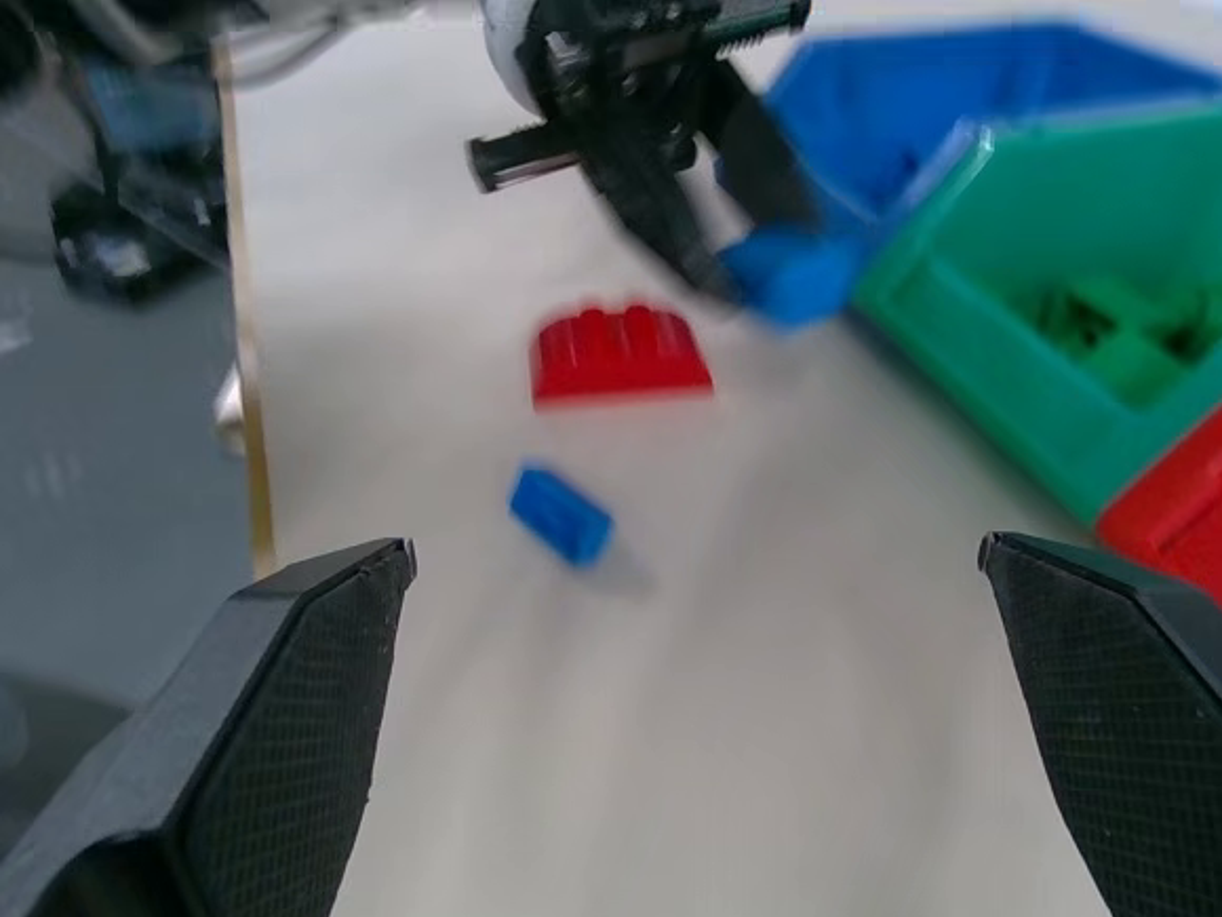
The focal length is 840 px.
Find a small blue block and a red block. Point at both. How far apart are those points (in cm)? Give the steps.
Small blue block: pixel (550, 504), depth ≈ 23.3 cm
Red block: pixel (593, 355), depth ≈ 28.1 cm
Difference across the image ≈ 5.1 cm
Depth difference = 28.1 − 23.3 = 4.8 cm
Total distance = √(difference across the image² + depth difference²) = √(5.1² + 4.8²) = 7.0 cm
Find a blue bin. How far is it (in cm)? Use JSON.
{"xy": [877, 112], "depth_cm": 36.8}
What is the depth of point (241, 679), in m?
0.064
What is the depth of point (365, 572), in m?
0.088
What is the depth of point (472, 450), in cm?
26.9
